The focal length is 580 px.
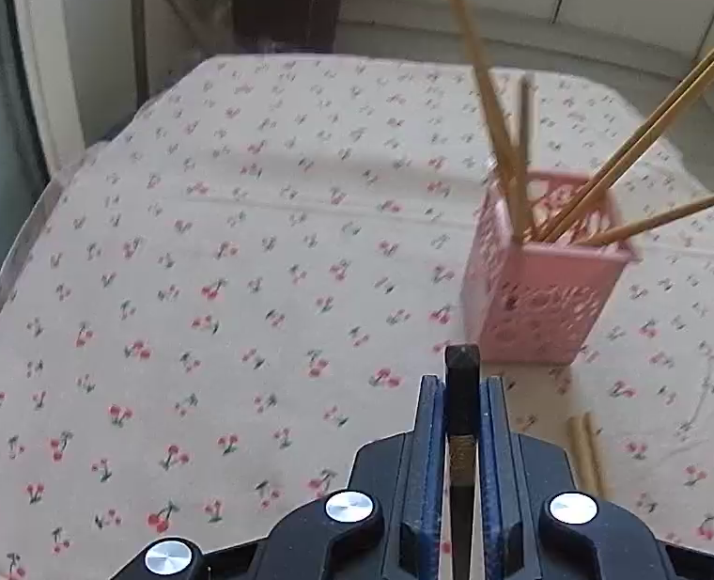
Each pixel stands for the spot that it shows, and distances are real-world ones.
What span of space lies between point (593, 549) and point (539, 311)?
0.256 meters

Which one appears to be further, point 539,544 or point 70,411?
point 70,411

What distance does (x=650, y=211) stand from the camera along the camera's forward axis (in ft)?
1.519

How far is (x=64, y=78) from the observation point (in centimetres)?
44.8

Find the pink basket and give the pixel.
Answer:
[546, 290]

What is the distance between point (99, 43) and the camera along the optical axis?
710 mm

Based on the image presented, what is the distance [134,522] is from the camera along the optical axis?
0.880 feet

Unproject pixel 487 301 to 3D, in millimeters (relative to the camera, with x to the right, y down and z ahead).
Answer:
(72, 7, 318)

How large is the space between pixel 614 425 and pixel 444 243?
0.585 ft

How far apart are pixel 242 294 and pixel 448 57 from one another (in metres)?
1.000

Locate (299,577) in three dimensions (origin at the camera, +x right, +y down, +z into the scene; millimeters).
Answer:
(-9, 37, 69)

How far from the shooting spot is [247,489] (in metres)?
0.288

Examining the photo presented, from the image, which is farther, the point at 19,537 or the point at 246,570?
the point at 19,537

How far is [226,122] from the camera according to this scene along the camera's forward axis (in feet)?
1.638

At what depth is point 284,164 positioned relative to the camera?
0.461m

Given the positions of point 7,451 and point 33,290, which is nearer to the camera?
point 7,451

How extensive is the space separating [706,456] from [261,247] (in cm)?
32.8

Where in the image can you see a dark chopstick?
[461, 487]

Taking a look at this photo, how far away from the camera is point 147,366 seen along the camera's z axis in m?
0.332
